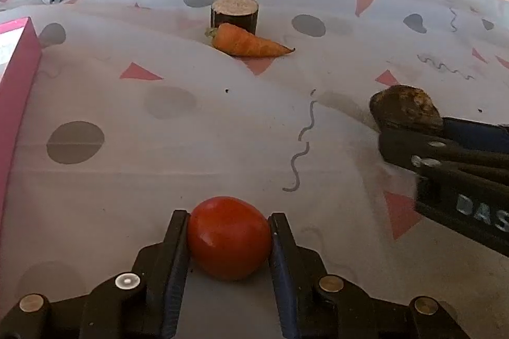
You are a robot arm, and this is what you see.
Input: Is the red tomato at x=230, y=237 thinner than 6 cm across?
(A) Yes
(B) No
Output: (A)
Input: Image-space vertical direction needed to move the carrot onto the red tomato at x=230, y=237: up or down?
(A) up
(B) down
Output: (B)
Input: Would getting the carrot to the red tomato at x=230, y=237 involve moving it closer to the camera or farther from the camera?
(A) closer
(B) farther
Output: (A)
